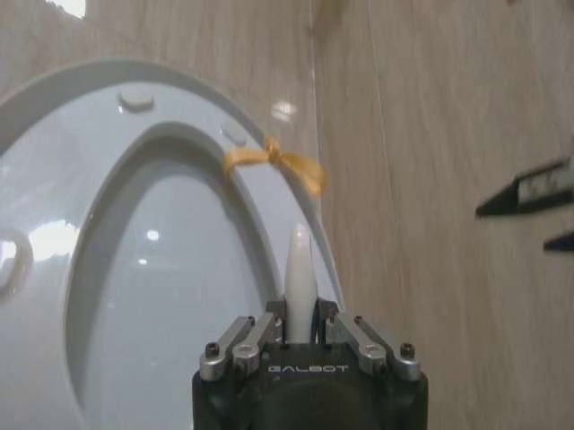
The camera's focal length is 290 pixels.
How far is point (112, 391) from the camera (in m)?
0.265
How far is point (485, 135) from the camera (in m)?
0.565
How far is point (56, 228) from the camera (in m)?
0.242
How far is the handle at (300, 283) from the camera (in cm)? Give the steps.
Real size ≈ 2.1 cm
Opposite edges: (284, 283), (317, 283)
Apparent size = 317 - 284 = 33 px
Depth = focal length × real size / apparent size = 290 × 2.1 / 33 = 18.5 cm
